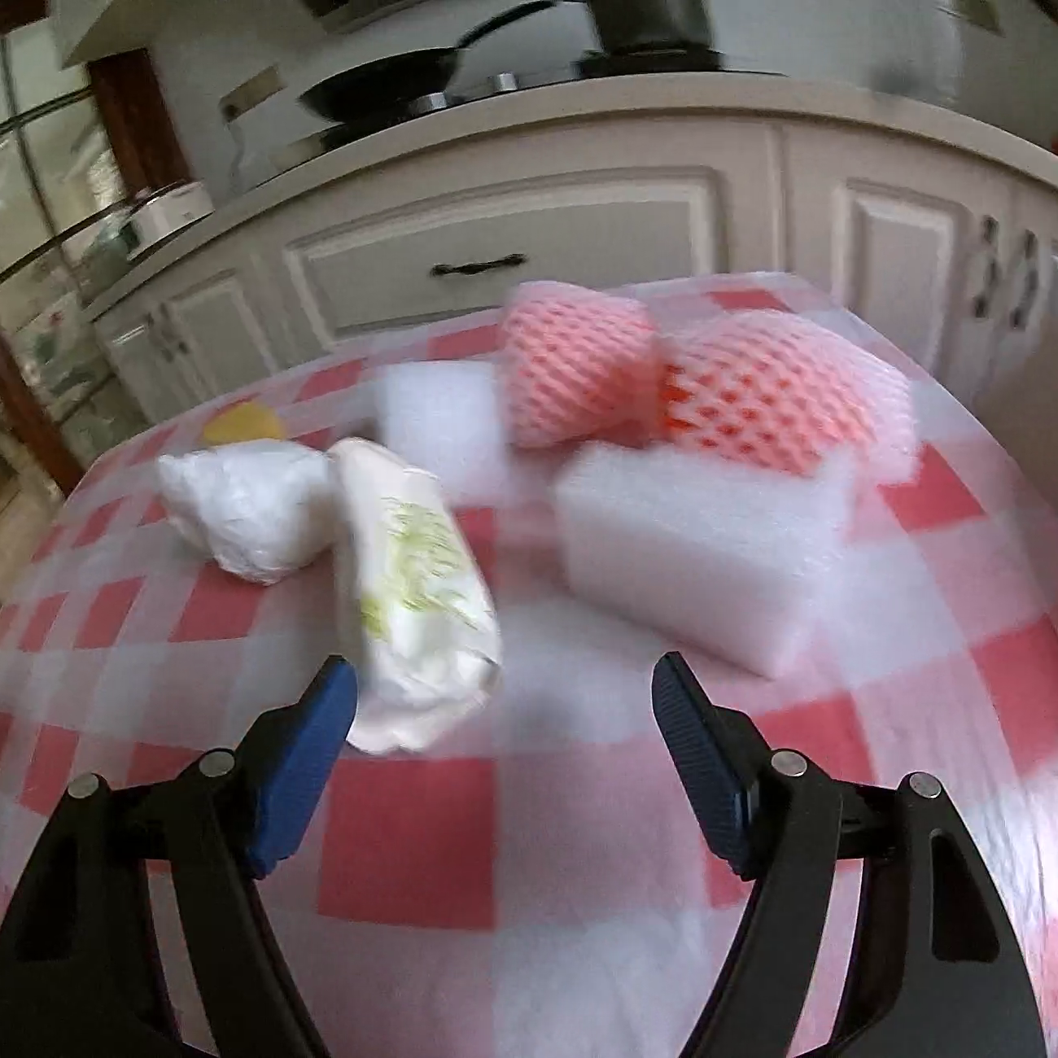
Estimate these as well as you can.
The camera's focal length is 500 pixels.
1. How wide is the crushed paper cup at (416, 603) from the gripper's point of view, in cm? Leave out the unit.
4.6
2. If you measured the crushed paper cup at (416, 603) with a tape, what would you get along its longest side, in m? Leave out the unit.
0.092
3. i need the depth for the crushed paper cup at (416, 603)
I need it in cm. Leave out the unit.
13.7
